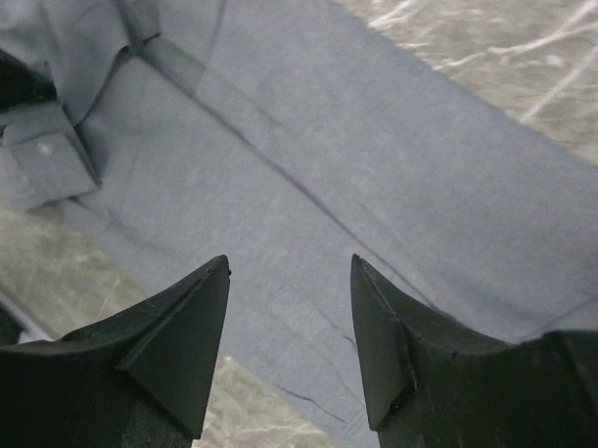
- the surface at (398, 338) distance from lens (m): 0.074
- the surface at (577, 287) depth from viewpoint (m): 0.212
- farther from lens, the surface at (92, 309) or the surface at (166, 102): surface at (92, 309)
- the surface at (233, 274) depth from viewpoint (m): 0.301
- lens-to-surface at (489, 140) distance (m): 0.221
